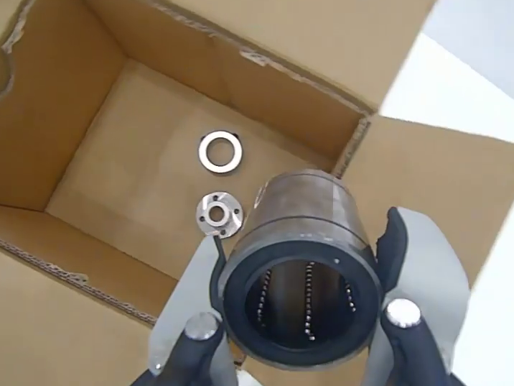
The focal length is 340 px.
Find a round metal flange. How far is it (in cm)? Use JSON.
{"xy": [208, 139], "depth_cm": 40.9}
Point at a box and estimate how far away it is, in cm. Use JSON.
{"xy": [42, 97], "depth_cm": 32.5}
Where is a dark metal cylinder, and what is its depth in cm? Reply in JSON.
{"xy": [301, 292], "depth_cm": 11.3}
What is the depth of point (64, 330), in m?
0.253
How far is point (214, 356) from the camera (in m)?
0.085
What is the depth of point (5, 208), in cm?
33.9
